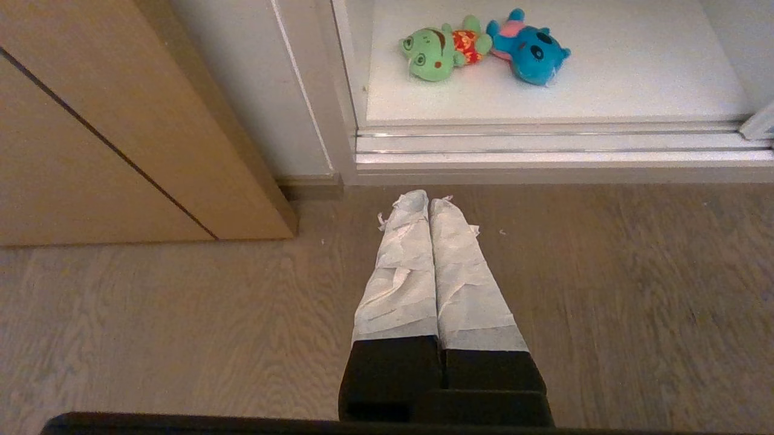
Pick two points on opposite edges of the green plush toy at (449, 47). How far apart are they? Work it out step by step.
Physical span ~ 16.9 cm
Endpoints: (410, 61), (488, 35)
Span in pixels = sqrt((488 - 410)**2 + (61 - 35)**2) = 82 px
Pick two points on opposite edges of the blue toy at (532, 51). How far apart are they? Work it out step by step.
Physical span ~ 15.0 cm
Endpoints: (503, 25), (555, 73)
Span in pixels = sqrt((555 - 503)**2 + (73 - 25)**2) = 71 px
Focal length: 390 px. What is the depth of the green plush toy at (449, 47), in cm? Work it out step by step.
Depth = focal length * physical span / span in pixels = 390 * 16.9 / 82 = 80.4 cm
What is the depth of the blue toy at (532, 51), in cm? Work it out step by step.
Depth = focal length * physical span / span in pixels = 390 * 15.0 / 71 = 82.4 cm
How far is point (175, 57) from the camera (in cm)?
38.2
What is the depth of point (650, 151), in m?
0.77
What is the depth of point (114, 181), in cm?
58.3
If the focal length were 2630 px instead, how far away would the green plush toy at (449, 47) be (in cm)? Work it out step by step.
Depth = focal length * physical span / span in pixels = 2630 * 16.9 / 82 = 542.0 cm
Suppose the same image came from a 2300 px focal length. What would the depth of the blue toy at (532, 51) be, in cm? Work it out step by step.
Depth = focal length * physical span / span in pixels = 2300 * 15.0 / 71 = 485.9 cm
